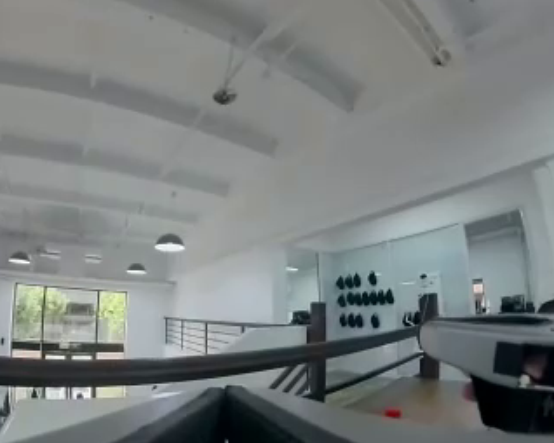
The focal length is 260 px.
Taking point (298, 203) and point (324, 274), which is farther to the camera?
point (324, 274)

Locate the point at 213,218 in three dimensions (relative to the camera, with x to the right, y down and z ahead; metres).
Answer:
(-1.325, -0.068, 5.411)

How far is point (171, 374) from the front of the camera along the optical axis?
70.4 cm

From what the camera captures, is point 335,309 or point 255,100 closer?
point 255,100

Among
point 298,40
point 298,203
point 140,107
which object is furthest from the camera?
point 298,203

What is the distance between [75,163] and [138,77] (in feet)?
6.180

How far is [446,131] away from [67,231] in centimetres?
718.1

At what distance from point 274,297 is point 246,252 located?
1033 millimetres

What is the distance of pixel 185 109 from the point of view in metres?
3.126

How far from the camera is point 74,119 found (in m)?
2.790

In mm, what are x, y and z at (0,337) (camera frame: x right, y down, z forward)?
(-6396, 2639, 3664)

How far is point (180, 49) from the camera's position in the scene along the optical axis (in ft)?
7.595

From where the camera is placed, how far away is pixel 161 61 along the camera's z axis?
2401 millimetres

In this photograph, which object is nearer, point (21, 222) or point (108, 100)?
point (108, 100)

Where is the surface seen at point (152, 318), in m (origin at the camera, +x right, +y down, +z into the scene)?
(-3.050, 2.408, 5.725)

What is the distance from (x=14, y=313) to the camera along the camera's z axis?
406.7 centimetres

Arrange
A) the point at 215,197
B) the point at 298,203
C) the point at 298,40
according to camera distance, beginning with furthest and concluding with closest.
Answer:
1. the point at 215,197
2. the point at 298,203
3. the point at 298,40

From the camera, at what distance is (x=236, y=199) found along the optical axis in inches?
192.73

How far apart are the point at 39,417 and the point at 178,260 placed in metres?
6.574

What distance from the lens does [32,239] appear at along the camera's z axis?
4.621m

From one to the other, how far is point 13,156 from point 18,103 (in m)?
0.981

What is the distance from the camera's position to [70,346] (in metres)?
4.581

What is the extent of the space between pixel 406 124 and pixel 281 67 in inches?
54.22
